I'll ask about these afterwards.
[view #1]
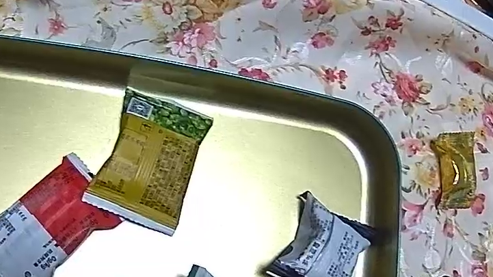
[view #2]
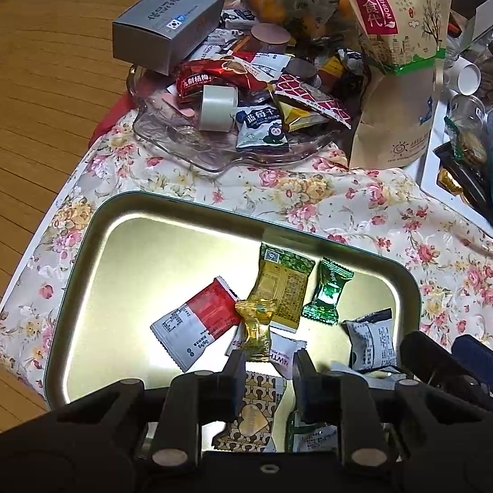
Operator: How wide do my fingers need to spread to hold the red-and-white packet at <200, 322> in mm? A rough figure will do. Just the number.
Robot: 41
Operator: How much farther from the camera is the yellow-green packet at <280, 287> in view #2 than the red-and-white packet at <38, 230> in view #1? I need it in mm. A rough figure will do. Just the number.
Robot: 43
